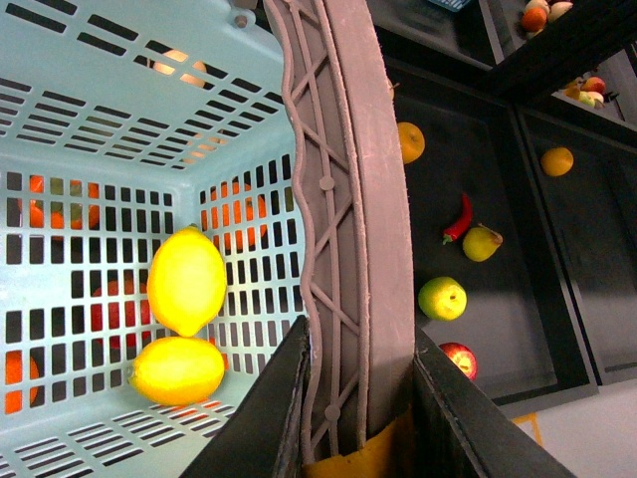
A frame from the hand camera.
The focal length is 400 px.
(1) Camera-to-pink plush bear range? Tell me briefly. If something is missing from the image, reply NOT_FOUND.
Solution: NOT_FOUND
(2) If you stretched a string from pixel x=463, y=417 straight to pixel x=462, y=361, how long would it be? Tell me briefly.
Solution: It's about 65.9 centimetres.
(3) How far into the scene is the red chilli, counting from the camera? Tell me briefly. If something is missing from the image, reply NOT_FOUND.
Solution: 84.3 centimetres, roughly.
